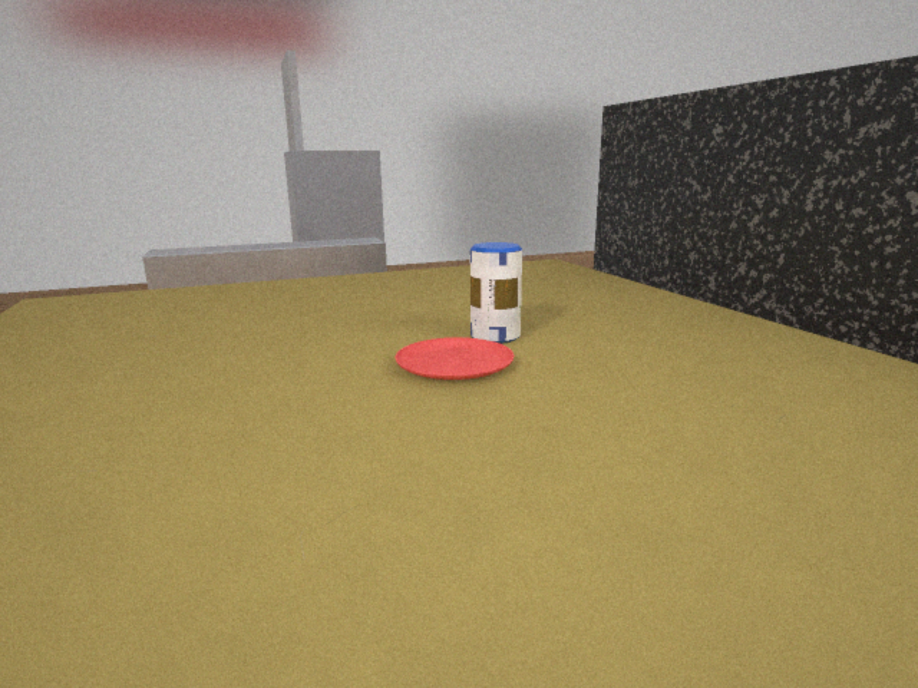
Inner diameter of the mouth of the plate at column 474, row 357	13.2 cm
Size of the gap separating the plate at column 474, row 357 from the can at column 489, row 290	1.8 cm
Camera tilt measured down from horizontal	18 degrees
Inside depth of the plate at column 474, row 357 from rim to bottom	0.9 cm
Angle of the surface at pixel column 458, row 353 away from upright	89 degrees
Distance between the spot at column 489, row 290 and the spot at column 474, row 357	9.2 cm
